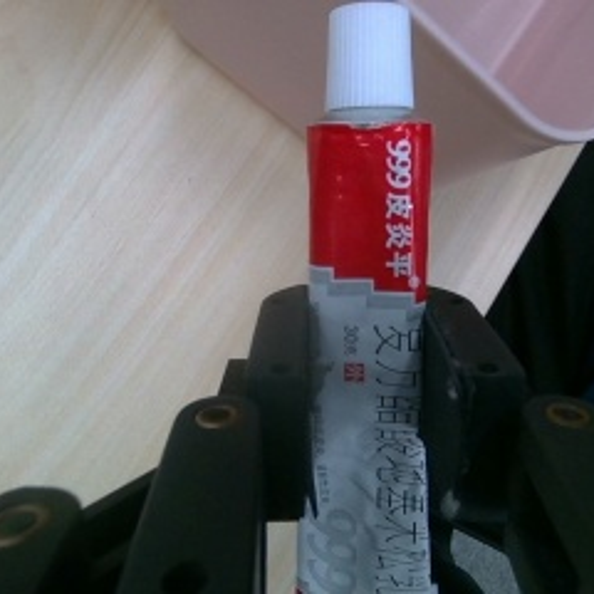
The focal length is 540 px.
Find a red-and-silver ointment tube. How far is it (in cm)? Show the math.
Pixel: (365, 533)
Edges: (310, 298), (424, 298)
Size in pixels = 424 - 310 = 114 px
True size ≈ 2.0 cm
Distance from the camera = focal length · true size / size in pixels = 540 · 2.0 / 114 = 9.5 cm
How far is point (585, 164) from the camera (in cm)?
37.4
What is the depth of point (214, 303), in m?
0.248
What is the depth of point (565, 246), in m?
0.381
